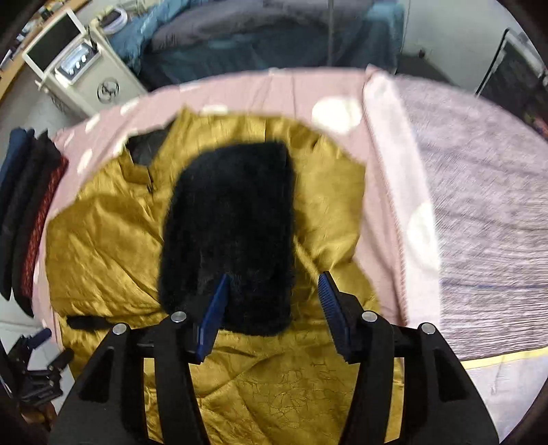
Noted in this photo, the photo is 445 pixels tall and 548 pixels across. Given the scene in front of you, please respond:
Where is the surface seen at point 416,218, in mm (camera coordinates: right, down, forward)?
(158, -7, 186)

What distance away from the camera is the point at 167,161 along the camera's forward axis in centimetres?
26.4

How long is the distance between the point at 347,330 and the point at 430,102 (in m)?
0.366

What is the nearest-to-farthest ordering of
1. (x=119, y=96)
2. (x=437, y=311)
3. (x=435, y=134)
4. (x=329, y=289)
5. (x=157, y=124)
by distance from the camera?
(x=329, y=289) → (x=437, y=311) → (x=435, y=134) → (x=157, y=124) → (x=119, y=96)

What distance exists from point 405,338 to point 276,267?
0.348 feet

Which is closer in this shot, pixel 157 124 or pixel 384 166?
pixel 384 166

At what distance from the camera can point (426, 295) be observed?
157mm

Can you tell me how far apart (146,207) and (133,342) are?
0.216 metres

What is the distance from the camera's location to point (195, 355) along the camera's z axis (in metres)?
0.061

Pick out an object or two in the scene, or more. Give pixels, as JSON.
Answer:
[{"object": "jacket", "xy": [102, 246]}, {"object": "cuff", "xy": [229, 233]}]

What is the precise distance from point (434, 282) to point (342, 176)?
0.148 meters

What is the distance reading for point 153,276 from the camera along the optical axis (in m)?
0.208

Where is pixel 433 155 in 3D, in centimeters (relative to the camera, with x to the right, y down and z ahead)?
(20.9, -8.9, 19.6)

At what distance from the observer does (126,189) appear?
0.242m

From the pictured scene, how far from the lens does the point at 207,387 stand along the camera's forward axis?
0.155 meters

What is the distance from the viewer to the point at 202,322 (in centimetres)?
7.5

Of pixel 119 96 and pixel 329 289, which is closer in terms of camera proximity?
pixel 329 289

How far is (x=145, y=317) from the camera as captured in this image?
0.198 m
